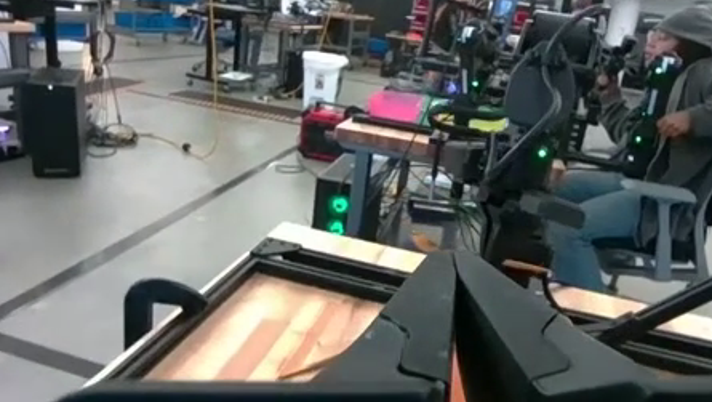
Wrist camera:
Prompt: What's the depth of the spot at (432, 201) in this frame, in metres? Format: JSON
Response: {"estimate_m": 2.907}

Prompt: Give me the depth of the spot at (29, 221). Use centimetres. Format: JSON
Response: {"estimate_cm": 282.9}

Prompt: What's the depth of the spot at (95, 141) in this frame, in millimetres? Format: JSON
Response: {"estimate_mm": 4068}

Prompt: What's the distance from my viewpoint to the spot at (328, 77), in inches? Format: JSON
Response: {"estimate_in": 199.2}

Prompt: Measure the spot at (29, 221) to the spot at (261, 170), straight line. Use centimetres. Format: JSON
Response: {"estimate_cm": 150.7}

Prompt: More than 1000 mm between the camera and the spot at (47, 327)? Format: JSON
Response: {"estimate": true}

